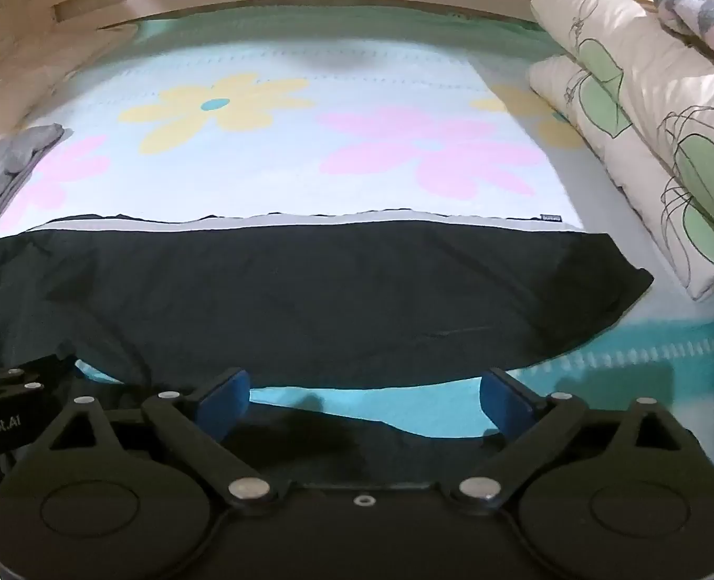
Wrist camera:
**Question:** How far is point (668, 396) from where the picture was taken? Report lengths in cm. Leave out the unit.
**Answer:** 24.1

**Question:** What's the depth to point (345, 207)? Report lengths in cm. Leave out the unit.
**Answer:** 36.5

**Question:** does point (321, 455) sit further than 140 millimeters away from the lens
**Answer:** Yes

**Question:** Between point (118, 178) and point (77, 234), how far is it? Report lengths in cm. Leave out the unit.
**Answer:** 9.3

